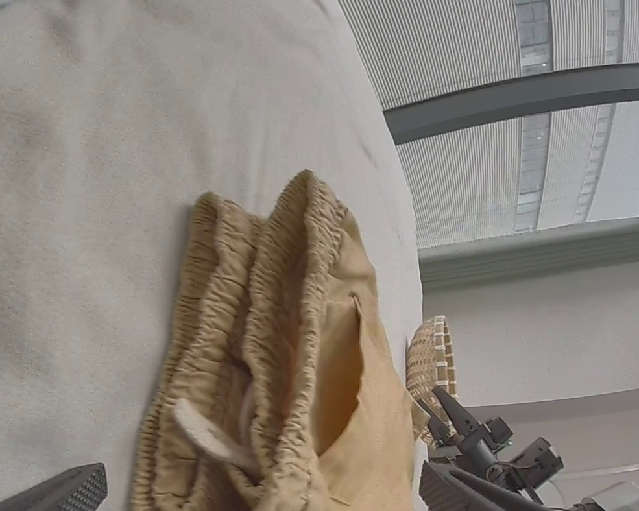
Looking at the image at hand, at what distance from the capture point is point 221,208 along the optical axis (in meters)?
0.134

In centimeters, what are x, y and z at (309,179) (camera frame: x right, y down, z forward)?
(-0.4, -3.5, 15.4)

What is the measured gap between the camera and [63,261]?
0.078 meters

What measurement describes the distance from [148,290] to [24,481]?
73 mm

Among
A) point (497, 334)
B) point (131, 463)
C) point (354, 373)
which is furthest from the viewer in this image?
point (497, 334)

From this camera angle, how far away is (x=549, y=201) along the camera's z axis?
64.42 inches

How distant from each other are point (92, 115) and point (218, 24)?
0.138 m

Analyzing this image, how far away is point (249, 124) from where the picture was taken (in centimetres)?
20.4

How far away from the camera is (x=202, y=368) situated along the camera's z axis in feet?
0.351

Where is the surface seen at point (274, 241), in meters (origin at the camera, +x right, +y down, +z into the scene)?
(-0.019, -0.006, 0.141)

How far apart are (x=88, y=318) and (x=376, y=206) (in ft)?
1.657

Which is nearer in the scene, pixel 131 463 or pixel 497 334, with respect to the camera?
pixel 131 463

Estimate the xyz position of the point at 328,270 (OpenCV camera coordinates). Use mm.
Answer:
(4, 7, 157)

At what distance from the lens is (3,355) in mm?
56

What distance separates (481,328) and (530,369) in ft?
1.218

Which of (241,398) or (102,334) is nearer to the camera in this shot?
(102,334)

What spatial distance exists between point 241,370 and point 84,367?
0.178ft

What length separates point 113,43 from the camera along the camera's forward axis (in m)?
0.110

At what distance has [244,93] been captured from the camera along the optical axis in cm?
20.5

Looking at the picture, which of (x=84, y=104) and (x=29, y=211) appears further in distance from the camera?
(x=84, y=104)

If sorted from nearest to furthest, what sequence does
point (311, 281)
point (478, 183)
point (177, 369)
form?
1. point (177, 369)
2. point (311, 281)
3. point (478, 183)

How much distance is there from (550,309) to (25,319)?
2.267 m

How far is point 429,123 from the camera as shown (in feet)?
4.350
